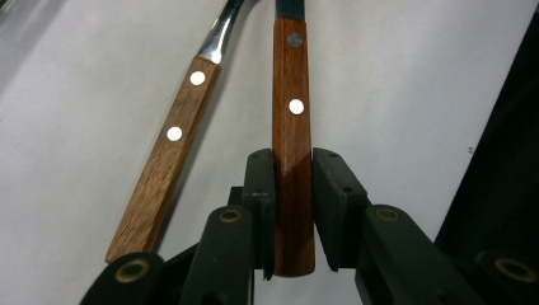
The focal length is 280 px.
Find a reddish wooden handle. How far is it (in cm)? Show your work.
Position in the image: (139, 228)
Edges: (149, 157), (180, 171)
Apparent span = √((180 - 149)² + (171 - 157)²) = 34 px
Physical span ≈ 1.5 cm
Distance from the camera = focal length × physical span / apparent span = 280 × 1.5 / 34 = 12.4 cm
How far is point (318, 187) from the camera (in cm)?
8.5
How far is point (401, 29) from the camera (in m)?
0.143
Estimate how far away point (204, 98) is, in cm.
12.4
